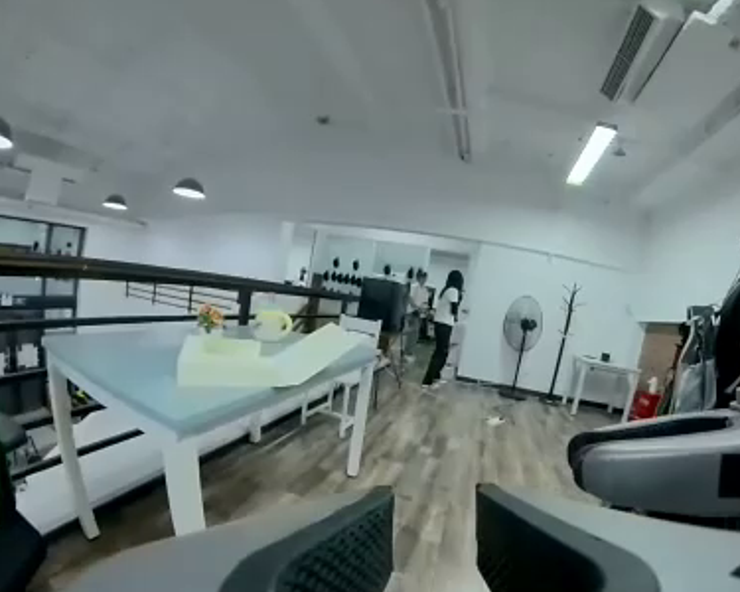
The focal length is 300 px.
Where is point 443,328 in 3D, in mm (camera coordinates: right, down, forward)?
(965, 428, 3866)

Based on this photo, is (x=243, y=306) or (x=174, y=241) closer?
(x=243, y=306)

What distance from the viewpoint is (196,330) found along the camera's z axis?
1304 mm

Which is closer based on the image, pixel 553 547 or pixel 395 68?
pixel 553 547

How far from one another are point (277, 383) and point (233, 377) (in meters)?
0.11

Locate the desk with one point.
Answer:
(139, 383)

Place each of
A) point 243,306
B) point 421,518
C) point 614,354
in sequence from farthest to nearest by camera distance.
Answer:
1. point 614,354
2. point 243,306
3. point 421,518

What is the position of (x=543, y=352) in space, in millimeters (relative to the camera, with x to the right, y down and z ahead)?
(2435, 761, 3673)

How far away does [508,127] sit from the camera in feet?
11.25

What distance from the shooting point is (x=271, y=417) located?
206.0 centimetres

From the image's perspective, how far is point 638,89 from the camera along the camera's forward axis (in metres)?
1.43

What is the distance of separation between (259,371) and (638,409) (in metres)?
4.05

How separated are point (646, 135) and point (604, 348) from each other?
9.315 feet

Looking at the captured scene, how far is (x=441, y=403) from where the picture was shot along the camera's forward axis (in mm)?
3086

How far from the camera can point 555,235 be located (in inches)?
148.76

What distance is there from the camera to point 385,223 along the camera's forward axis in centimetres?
472.0

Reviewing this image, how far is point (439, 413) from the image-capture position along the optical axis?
9.111ft

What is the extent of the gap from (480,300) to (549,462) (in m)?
2.65
